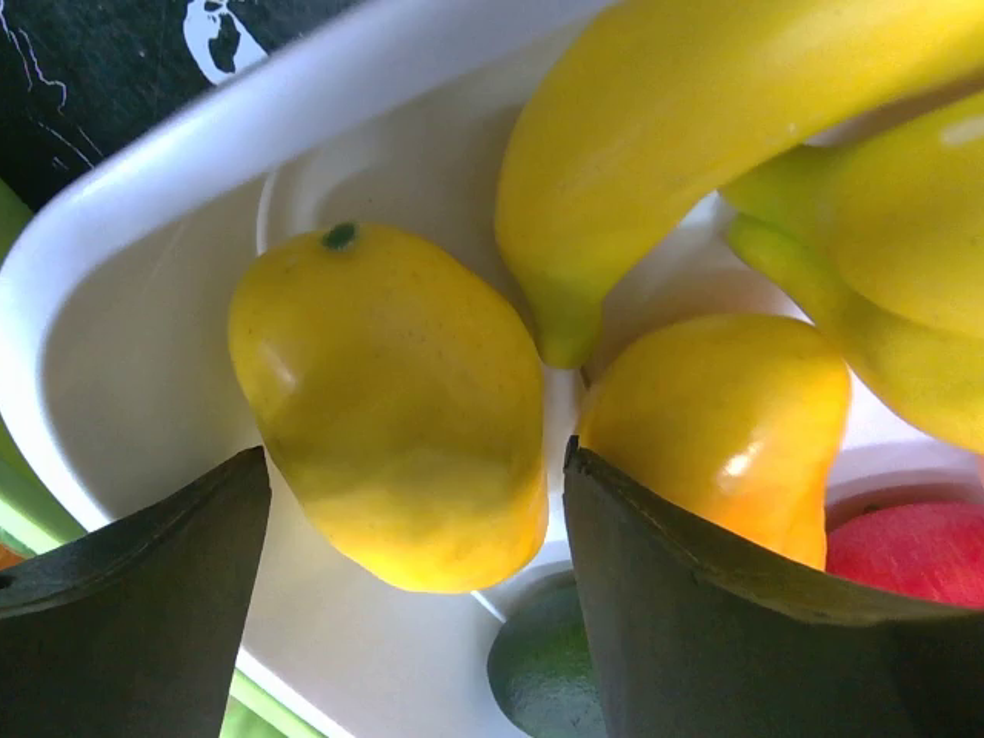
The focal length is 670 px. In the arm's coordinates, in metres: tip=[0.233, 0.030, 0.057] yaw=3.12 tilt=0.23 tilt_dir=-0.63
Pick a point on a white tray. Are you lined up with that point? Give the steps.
White tray: at (123, 354)
Where the gripper would land: (414, 461)
Error right in the image ~ -0.046 m
Error up in the image ~ 0.041 m
Image right, in the arm's axes = (cos(yaw), sin(yaw)) = (cos(3.12), sin(3.12)) = (-1.000, 0.022)
Image up, in the arm's axes = (-sin(yaw), cos(yaw)) = (-0.022, -1.000)
Move = error right * image right + error up * image up = -0.046 * (-1.000, 0.022) + 0.041 * (-0.022, -1.000) = (0.045, -0.042) m
New position = tip + move = (0.233, 0.030) + (0.045, -0.042) = (0.278, -0.012) m
Length of the move = sqrt(0.045**2 + (-0.042)**2) = 0.062 m
Lined up (within 0.02 m)? 0.062 >= 0.02, so no
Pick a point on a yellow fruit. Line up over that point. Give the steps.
Yellow fruit: at (392, 400)
Where the gripper would land: (414, 461)
Error right in the image ~ -0.002 m
Error up in the image ~ 0.031 m
Image right, in the arm's axes = (cos(yaw), sin(yaw)) = (cos(3.12), sin(3.12)) = (-1.000, 0.022)
Image up, in the arm's axes = (-sin(yaw), cos(yaw)) = (-0.022, -1.000)
Move = error right * image right + error up * image up = -0.002 * (-1.000, 0.022) + 0.031 * (-0.022, -1.000) = (0.001, -0.031) m
New position = tip + move = (0.233, 0.030) + (0.001, -0.031) = (0.234, -0.001) m
Length of the move = sqrt(0.001**2 + (-0.031)**2) = 0.031 m
Lined up before moving (within 0.02 m)? 0.031 >= 0.02, so no
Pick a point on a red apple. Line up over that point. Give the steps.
Red apple: at (940, 555)
Where the gripper would land: (414, 461)
Error right in the image ~ 0.130 m
Error up in the image ~ -0.028 m
Image right, in the arm's axes = (cos(yaw), sin(yaw)) = (cos(3.12), sin(3.12)) = (-1.000, 0.022)
Image up, in the arm's axes = (-sin(yaw), cos(yaw)) = (-0.022, -1.000)
Move = error right * image right + error up * image up = 0.130 * (-1.000, 0.022) + (-0.028) * (-0.022, -1.000) = (-0.129, 0.031) m
New position = tip + move = (0.233, 0.030) + (-0.129, 0.031) = (0.104, 0.061) m
Length of the move = sqrt((-0.129)**2 + 0.031**2) = 0.133 m
Lined up before moving (within 0.02 m)? 0.133 >= 0.02, so no
